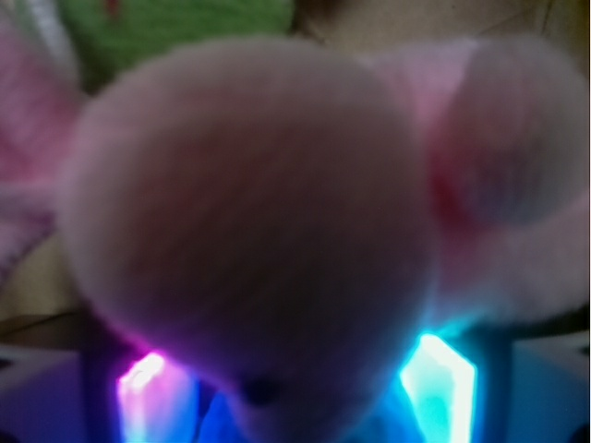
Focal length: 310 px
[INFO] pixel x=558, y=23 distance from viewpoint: 2.0 in
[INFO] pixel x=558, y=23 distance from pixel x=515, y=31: 0.4 in
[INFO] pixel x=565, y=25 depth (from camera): 2.0 in
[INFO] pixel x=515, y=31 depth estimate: 2.0 in
